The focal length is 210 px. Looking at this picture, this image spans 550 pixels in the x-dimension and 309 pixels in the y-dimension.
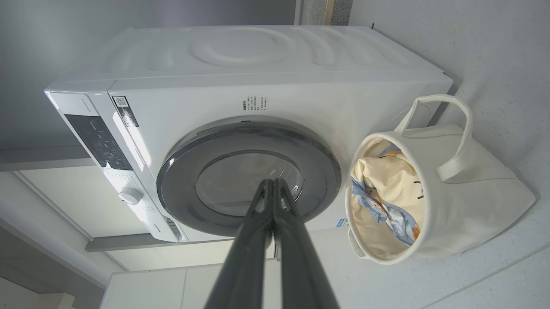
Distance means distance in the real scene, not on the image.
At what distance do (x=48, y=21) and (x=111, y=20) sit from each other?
13.10 inches

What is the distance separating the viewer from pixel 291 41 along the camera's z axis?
0.62 m

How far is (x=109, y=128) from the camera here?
0.47m

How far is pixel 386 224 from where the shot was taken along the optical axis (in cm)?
56.7

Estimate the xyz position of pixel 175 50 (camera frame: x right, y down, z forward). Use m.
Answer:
(-0.257, -0.270, 0.550)

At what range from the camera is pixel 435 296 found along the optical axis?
58.2 cm

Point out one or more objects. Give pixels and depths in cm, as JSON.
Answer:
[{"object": "door", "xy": [180, 172], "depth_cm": 50.3}]

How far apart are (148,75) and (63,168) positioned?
1.66 meters

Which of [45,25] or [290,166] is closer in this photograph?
[290,166]

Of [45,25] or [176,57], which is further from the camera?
[45,25]

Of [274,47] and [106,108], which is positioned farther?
[274,47]

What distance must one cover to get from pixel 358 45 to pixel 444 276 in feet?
2.22

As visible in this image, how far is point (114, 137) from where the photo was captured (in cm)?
48.5

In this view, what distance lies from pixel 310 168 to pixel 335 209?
0.30 m

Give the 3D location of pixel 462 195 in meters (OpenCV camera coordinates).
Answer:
(0.299, 0.066, 0.327)

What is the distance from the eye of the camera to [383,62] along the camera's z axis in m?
0.51

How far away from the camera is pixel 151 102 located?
16.42 inches

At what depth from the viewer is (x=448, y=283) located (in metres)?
0.54
